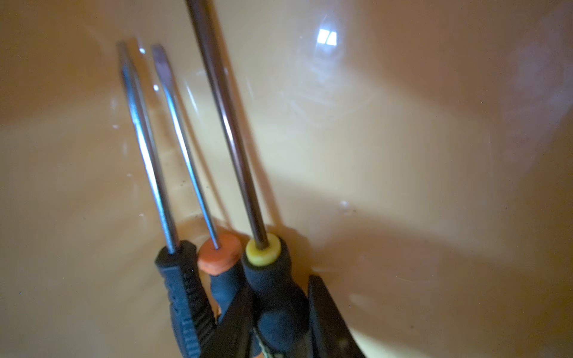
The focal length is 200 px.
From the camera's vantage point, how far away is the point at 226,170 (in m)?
0.082

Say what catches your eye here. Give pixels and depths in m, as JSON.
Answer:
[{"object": "storage box", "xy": [403, 139], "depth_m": 0.058}, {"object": "yellow-collared screwdriver", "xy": [263, 253], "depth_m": 0.083}]

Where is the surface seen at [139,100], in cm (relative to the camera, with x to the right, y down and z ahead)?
(-5.0, -2.5, 7.1)

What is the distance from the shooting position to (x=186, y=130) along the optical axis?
0.078 meters

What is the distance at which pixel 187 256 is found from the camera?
86 millimetres

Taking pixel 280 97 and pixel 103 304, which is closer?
pixel 280 97

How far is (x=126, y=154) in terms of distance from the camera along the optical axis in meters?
0.077

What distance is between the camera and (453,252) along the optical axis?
0.212 ft

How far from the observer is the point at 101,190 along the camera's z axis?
74 mm

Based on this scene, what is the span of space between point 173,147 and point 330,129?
0.063 meters

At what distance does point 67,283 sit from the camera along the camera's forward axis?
0.250 ft

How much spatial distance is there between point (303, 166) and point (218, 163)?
0.035 metres

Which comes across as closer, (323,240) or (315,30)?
(315,30)

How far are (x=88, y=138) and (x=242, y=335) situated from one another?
8.2 centimetres

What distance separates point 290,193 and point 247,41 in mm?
50

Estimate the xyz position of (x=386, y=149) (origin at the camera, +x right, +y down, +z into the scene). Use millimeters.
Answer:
(31, -7, 60)

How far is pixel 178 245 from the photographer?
88mm
